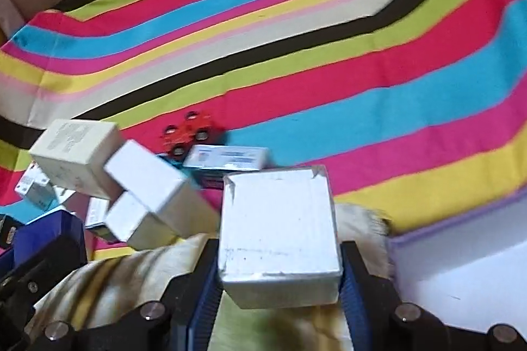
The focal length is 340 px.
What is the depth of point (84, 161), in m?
0.233
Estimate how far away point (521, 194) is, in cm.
20.1
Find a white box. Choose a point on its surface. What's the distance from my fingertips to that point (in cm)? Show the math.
Where the fingertips would meet: pixel (284, 253), depth ≈ 12.9 cm
White box: pixel (277, 235), depth ≈ 10.6 cm
Forward = object depth - fingertip depth = 10.6 - 12.9 = -2.3 cm
Right of the fingertips ≈ -0.3 cm
Down from the fingertips ≈ -1.3 cm
Distance = √(forward² + right² + down²) = √((-2.3)² + (-0.3)² + (-1.3)²) = 2.7 cm
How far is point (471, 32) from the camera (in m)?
0.289
